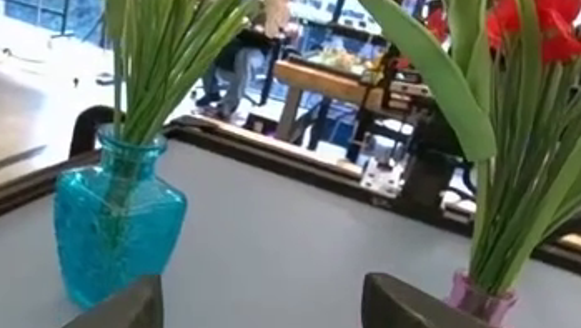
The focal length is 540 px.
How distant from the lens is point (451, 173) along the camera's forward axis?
2.422ft

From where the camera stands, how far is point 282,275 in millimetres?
502

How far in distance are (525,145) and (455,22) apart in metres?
0.06

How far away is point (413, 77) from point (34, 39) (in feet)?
13.87

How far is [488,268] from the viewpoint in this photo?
27.1 centimetres

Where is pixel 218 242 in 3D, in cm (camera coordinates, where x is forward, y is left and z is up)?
(52.8, 7.2, -7.8)

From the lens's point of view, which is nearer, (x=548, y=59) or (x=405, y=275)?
(x=548, y=59)

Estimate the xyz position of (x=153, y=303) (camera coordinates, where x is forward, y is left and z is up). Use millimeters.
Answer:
(89, 23, -24)

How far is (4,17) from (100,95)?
1050mm

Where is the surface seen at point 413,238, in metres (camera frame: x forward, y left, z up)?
(0.691, -0.149, -0.094)

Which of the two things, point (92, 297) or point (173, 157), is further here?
point (173, 157)

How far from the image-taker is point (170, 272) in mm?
451

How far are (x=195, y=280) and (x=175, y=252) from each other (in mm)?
46

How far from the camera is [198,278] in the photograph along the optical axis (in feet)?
1.48

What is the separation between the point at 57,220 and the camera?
34.3cm

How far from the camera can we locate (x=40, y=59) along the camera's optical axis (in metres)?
4.11

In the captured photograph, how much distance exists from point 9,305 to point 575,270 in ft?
2.23

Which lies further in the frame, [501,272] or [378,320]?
[501,272]

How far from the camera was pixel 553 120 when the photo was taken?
0.815ft

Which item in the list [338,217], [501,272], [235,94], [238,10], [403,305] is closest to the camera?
[403,305]

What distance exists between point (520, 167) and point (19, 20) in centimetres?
458.3

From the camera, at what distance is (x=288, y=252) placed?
0.55 m

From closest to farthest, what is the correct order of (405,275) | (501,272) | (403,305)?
(403,305), (501,272), (405,275)
